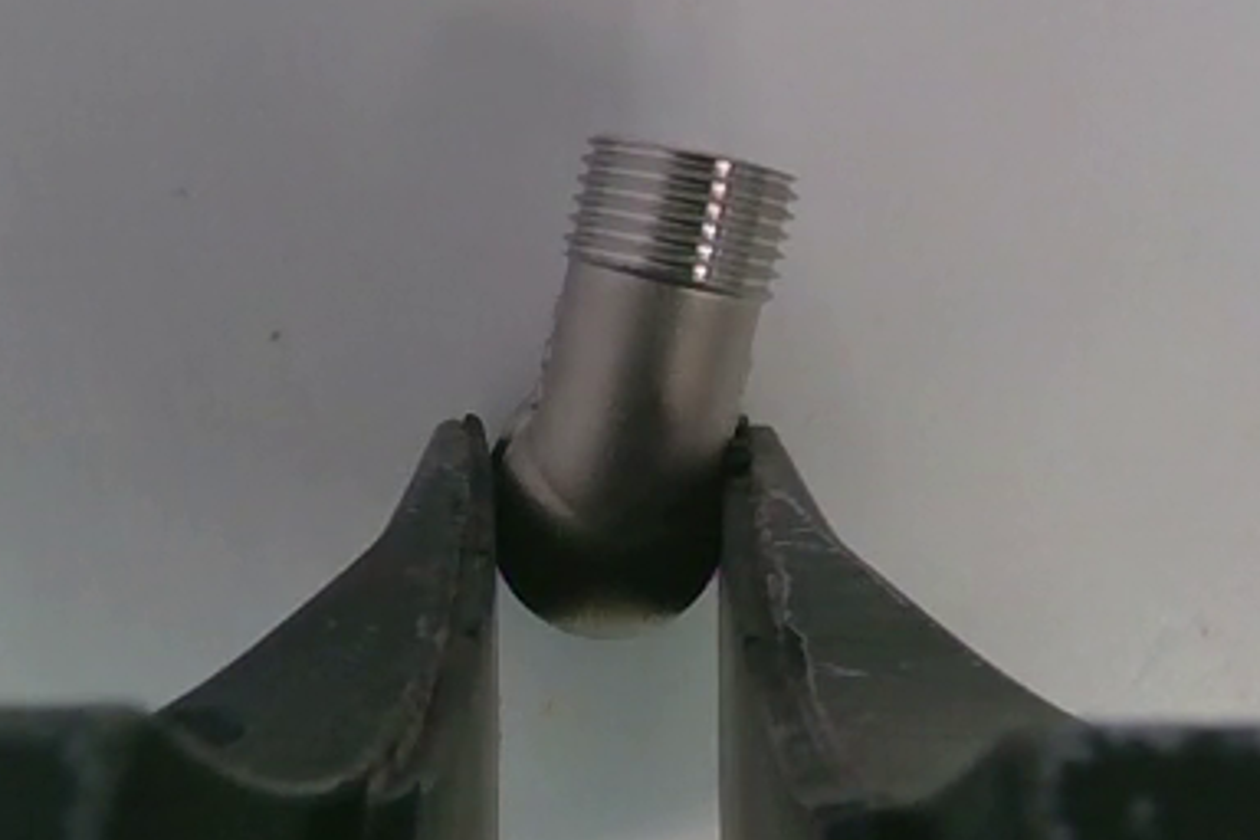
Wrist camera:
Operator: longest dimension the grey fitting
[A] 0.082 m [B] 0.152 m [C] 0.044 m
Robot: [C]
Operator: 0.03 m of clearance, enough for the grey fitting?
[A] Yes [B] No
Robot: [A]
Operator: Estimate the camera's range to the grey fitting.
[A] 0.069 m [B] 0.126 m
Robot: [B]
